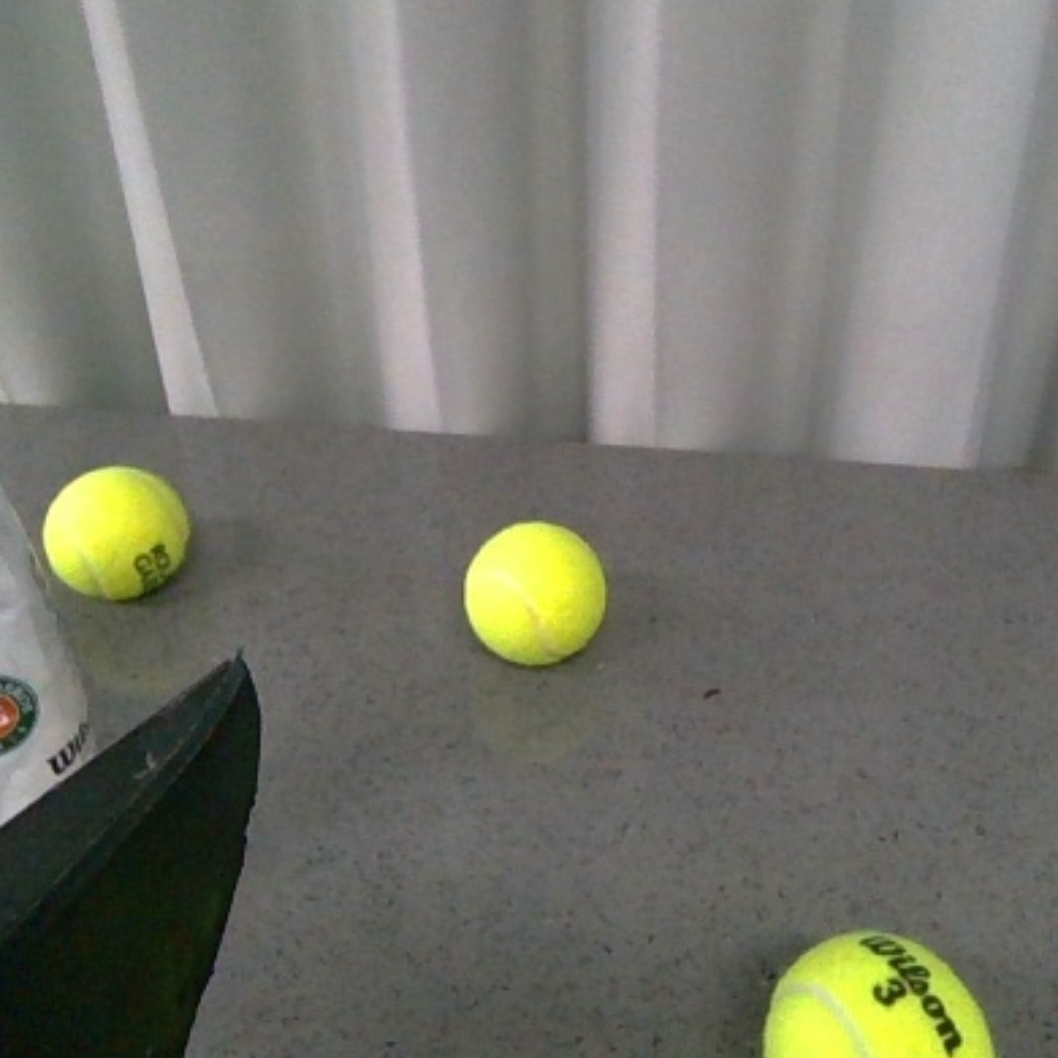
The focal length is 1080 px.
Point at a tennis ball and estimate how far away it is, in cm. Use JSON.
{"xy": [869, 1013], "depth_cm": 30.5}
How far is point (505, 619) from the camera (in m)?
0.498
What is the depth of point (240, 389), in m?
0.732
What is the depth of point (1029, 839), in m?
0.437
